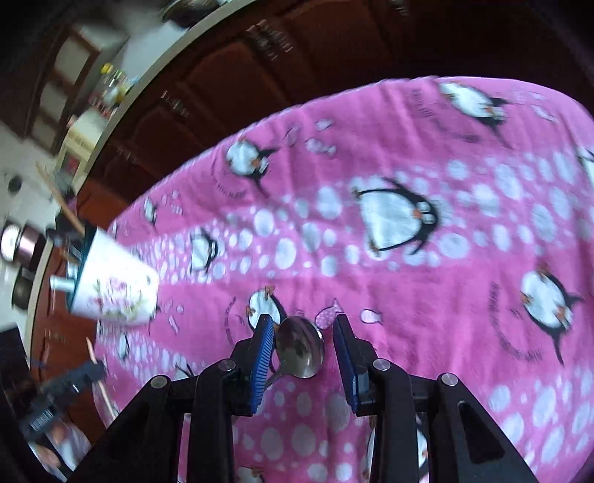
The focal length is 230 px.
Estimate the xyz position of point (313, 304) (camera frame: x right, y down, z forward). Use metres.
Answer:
(0.009, 0.026, 0.149)

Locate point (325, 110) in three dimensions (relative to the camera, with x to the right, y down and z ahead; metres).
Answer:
(0.019, -0.116, 0.145)

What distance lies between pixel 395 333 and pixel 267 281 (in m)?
0.101

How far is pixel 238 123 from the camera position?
0.738 m

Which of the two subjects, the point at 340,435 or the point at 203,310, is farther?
the point at 203,310

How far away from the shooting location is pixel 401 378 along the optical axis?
0.233 ft

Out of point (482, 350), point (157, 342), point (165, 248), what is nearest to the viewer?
point (482, 350)

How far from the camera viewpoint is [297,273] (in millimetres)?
163

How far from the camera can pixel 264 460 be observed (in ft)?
0.374

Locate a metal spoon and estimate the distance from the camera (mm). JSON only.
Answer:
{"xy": [300, 351], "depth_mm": 123}

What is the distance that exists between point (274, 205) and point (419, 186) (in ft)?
0.373

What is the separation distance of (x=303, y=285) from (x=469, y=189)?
0.129 m

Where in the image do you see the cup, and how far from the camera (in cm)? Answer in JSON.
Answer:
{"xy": [114, 286], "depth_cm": 20.2}

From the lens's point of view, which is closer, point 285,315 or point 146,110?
point 285,315

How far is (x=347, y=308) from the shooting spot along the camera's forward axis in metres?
0.137

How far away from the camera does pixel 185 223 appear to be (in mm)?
247

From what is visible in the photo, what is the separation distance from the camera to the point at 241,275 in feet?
0.622

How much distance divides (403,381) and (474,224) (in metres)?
0.102

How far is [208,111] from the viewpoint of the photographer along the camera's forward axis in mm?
669
